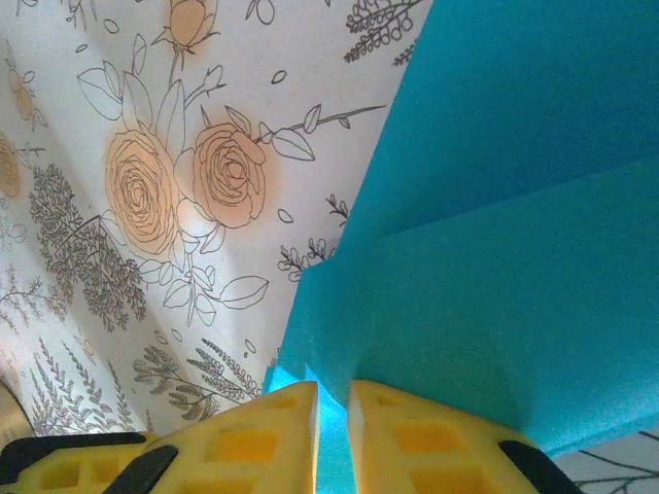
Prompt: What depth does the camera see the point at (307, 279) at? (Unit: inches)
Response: Approximately 3.6 in.

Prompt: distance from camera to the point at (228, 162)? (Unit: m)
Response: Approximately 0.100 m.

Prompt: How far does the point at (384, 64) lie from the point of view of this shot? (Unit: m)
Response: Approximately 0.072 m.

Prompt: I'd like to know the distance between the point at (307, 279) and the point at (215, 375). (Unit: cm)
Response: Approximately 5.5 cm.

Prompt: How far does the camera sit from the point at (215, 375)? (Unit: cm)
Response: Approximately 12.4 cm.

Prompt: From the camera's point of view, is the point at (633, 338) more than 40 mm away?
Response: Yes.

